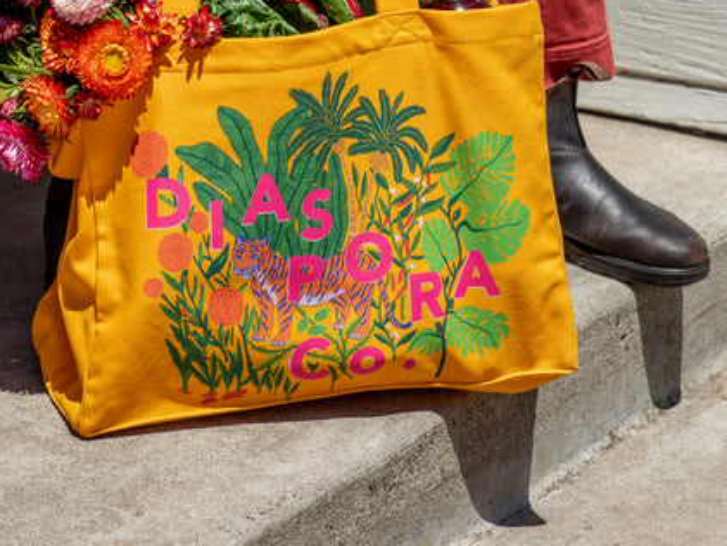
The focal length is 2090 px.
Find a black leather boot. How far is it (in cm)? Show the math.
Location: (613, 211)
Opposite edges: (546, 94), (672, 285)
Size in the image = sqrt((672 - 546)^2 + (285 - 94)^2) = 229 px
Physical size ≈ 21.8 cm
Distance = focal length * physical size / size in the image = 2090 * 21.8 / 229 = 199.0 cm
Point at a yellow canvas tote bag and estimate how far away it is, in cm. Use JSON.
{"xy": [309, 171], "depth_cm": 166.7}
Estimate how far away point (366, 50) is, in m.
1.677
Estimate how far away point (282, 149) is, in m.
1.659
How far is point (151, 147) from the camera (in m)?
1.640
